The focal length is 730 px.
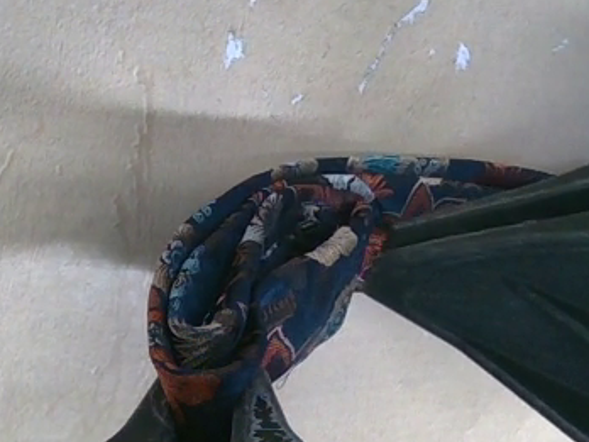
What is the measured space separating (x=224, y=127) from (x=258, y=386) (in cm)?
8.2

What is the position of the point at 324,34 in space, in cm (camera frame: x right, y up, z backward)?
(0.7, 4.8, -19.4)

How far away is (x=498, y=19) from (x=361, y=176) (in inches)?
2.62

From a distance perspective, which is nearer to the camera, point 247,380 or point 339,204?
point 247,380

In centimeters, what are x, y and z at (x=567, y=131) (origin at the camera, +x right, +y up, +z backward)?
(8.9, 2.9, -24.4)

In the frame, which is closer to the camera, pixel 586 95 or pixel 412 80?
pixel 412 80

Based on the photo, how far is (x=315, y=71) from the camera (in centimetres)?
19.6

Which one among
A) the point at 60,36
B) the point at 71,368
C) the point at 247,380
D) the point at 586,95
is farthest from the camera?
the point at 586,95

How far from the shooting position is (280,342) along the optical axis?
0.14m

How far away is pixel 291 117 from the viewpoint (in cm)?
19.8

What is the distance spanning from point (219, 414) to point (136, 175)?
0.08 m

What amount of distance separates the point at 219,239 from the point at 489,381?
0.16m

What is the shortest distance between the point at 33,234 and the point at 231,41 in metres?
0.07

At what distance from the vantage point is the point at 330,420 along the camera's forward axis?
242mm

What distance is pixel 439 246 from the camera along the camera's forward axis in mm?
170

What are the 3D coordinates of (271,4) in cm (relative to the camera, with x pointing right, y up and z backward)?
(-0.6, 5.4, -18.5)

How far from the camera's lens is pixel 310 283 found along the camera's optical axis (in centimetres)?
15.0

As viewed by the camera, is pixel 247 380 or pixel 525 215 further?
pixel 525 215

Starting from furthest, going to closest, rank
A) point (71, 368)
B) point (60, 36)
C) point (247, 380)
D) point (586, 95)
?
point (586, 95) > point (71, 368) > point (60, 36) > point (247, 380)

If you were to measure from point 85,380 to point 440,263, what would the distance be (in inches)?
3.99

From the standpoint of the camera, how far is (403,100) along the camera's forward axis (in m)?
0.21

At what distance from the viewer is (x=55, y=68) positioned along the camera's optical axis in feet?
0.55

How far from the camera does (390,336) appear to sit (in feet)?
0.79
